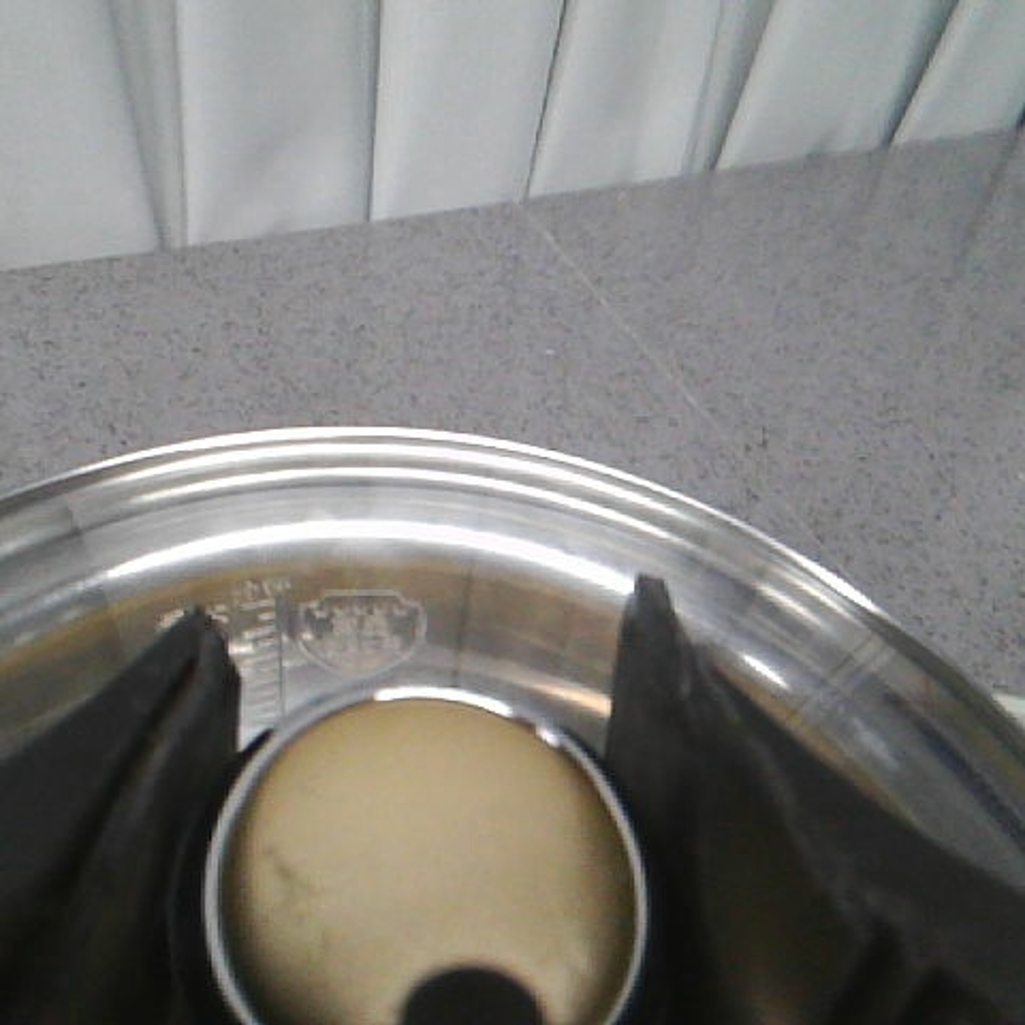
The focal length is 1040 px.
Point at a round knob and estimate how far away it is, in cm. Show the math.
Location: (434, 865)
Edge pixels: (210, 855), (641, 855)
Size in pixels = 641 - 210 = 431 px
Actual size ≈ 4.0 cm
Depth = focal length × actual size / size in pixels = 1040 × 4.0 / 431 = 9.7 cm
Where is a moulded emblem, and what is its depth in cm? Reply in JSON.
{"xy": [355, 633], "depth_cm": 21.8}
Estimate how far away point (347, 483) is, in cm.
21.5
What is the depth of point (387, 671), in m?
0.223
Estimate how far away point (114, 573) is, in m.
0.199
